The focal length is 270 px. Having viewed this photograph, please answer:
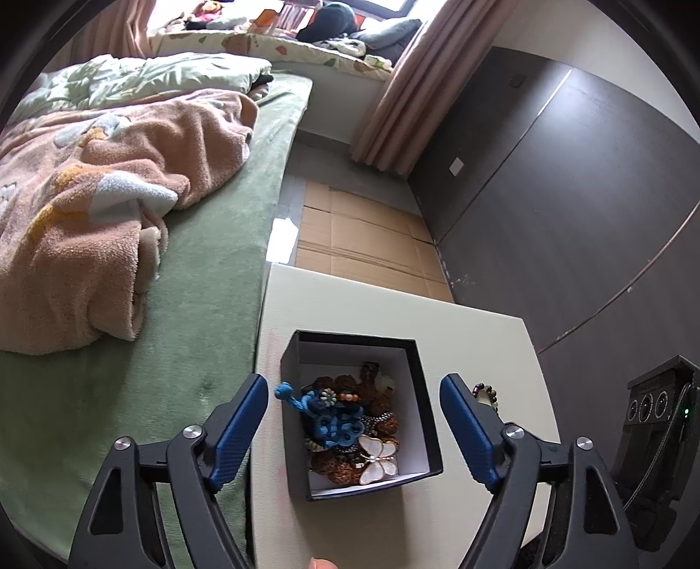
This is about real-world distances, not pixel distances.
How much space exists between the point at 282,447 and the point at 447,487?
6.65 inches

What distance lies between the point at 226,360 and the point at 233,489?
0.110 m

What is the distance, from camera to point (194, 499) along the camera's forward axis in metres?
0.044

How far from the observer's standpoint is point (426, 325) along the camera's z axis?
33.0cm

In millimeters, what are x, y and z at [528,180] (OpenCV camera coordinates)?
(675, -475, 791)

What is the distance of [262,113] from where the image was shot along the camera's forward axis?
21.45 inches

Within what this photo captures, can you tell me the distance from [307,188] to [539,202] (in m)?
1.021

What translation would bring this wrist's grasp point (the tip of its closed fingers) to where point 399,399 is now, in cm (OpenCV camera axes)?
(4.1, 4.8, 9.2)

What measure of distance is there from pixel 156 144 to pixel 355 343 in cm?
34.8

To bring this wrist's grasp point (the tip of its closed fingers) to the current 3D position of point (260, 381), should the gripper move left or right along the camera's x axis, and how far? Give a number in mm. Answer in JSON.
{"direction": "left", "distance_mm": 37}

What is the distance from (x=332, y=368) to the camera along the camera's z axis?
0.243 m

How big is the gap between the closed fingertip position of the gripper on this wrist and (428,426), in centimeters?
10.3

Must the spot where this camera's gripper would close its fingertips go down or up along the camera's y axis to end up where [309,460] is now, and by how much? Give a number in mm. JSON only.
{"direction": "down", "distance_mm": 81}

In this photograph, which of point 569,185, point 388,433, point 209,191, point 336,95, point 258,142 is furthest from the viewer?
point 336,95

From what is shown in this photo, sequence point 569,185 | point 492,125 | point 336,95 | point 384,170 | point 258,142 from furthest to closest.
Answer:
point 384,170 → point 336,95 → point 492,125 → point 569,185 → point 258,142

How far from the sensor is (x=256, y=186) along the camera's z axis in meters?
0.364

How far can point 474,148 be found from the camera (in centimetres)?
109.4

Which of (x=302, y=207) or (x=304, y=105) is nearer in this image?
(x=304, y=105)

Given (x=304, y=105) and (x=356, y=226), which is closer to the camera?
(x=304, y=105)

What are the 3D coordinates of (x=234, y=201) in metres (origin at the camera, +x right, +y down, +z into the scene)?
(-0.160, -0.141, 0.324)

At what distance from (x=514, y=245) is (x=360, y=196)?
82.1 cm

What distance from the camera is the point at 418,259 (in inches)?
47.60

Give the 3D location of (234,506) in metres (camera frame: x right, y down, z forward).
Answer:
(-0.088, 0.151, 0.145)

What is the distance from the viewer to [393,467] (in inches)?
7.15

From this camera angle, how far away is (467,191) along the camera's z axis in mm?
1134

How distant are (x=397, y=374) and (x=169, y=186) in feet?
1.028

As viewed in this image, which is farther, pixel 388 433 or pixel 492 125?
pixel 492 125
